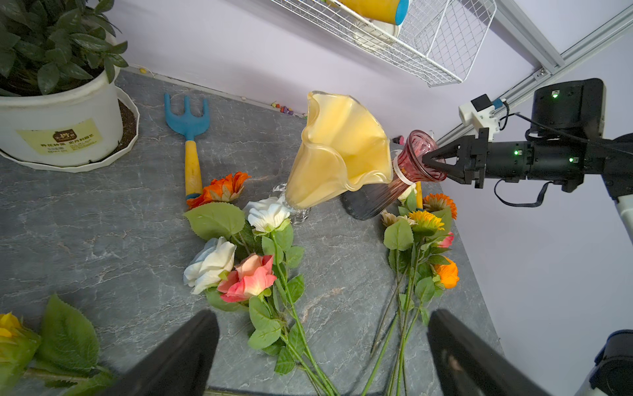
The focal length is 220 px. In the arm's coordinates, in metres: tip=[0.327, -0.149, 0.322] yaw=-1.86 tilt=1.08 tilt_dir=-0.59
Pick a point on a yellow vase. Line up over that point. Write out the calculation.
Yellow vase: at (346, 129)
Going straight down, the gripper lands at: (216, 331)
Offset right in the image ≈ 0.107 m
Offset up in the image ≈ 0.253 m
Image right, in the arm's axes = (cos(yaw), sin(yaw)) = (cos(-1.86), sin(-1.86)) = (-0.285, -0.958)
Image up, in the arm's axes = (-sin(yaw), cos(yaw)) = (0.958, -0.285)
Move = offset right × image right + offset up × image up = 0.107 × (-0.285, -0.958) + 0.253 × (0.958, -0.285) = (0.212, -0.175) m
Target = tip + move = (0.327, -0.149) + (0.212, -0.175) = (0.539, -0.324) m
Length of the move = √(0.212² + (-0.175)²) = 0.275 m
Lined up already (within 0.02 m)? 0.275 ≥ 0.02, so no
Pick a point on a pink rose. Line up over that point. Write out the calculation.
Pink rose: at (251, 278)
Going straight down, the gripper lands at: (216, 331)
Offset right in the image ≈ 0.026 m
Offset up in the image ≈ 0.061 m
Image right, in the arm's axes = (cos(yaw), sin(yaw)) = (cos(-1.86), sin(-1.86)) = (-0.285, -0.958)
Image up, in the arm's axes = (-sin(yaw), cos(yaw)) = (0.958, -0.285)
Move = offset right × image right + offset up × image up = 0.026 × (-0.285, -0.958) + 0.061 × (0.958, -0.285) = (0.051, -0.042) m
Target = tip + move = (0.327, -0.149) + (0.051, -0.042) = (0.378, -0.191) m
Length of the move = √(0.051² + (-0.042)²) = 0.066 m
Lined up already (within 0.02 m)? 0.066 ≥ 0.02, so no
